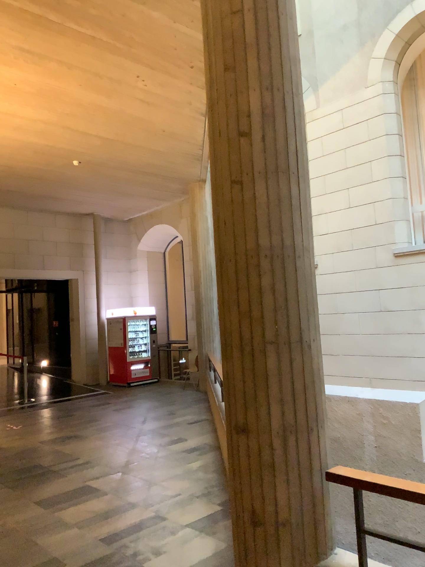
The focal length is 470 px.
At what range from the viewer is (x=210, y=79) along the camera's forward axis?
2.53m

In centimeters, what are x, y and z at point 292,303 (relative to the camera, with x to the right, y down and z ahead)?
(40, 13, 235)

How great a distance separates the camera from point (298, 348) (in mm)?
2342

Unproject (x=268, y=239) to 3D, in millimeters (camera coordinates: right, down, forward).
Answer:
(280, -190, 2346)

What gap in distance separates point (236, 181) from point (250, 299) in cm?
61

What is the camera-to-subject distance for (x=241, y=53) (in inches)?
96.8

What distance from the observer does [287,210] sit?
2.39 metres

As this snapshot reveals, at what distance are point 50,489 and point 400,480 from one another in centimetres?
379

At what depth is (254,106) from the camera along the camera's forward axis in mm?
2412

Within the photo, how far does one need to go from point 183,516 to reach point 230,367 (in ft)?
7.18

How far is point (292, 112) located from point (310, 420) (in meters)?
1.58

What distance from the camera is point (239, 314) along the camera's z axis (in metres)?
2.40

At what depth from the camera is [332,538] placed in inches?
94.2

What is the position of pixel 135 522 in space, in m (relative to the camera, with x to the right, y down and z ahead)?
(-0.63, 2.03, 3.89)

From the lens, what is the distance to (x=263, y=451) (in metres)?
2.30

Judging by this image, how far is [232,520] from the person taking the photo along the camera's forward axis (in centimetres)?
238

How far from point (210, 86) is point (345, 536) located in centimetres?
242

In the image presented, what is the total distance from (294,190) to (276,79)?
1.93ft
